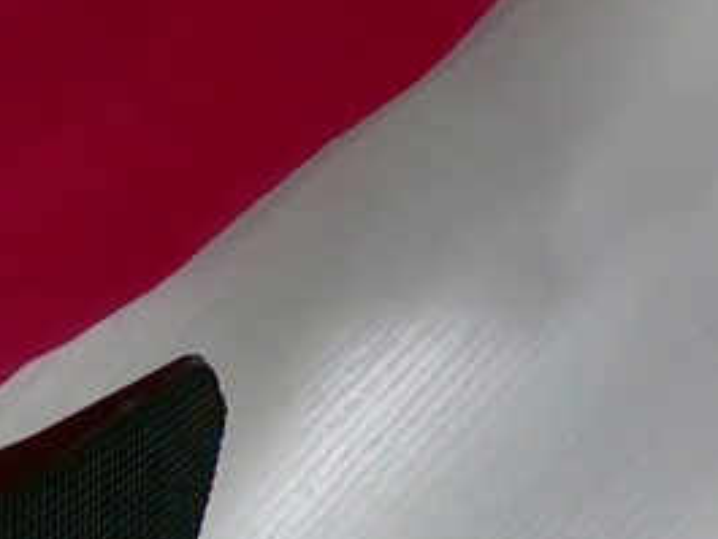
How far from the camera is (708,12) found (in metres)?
0.224

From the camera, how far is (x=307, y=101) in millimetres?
218

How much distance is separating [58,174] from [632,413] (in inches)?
5.29

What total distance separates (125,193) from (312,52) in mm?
46

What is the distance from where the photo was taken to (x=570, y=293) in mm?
236

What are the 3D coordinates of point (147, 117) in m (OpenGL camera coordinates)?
(-0.040, 0.029, -0.215)

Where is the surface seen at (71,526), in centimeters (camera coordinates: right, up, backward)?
(-2.7, -2.5, -11.0)

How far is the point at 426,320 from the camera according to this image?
0.773 feet

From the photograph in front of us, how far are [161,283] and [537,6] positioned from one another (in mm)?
98

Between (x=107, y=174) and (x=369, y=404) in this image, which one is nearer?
(x=107, y=174)

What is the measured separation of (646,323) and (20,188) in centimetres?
13.5

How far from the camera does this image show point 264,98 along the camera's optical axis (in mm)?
217

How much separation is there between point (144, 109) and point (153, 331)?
0.048 meters

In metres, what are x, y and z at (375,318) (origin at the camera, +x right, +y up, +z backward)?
(0.004, -0.011, -0.235)

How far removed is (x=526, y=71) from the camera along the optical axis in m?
0.225

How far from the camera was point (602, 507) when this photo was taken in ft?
0.813

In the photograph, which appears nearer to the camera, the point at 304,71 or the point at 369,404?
the point at 304,71

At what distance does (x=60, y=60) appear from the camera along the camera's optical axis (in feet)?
0.690

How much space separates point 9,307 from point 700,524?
0.534 feet

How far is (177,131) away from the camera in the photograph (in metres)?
0.216
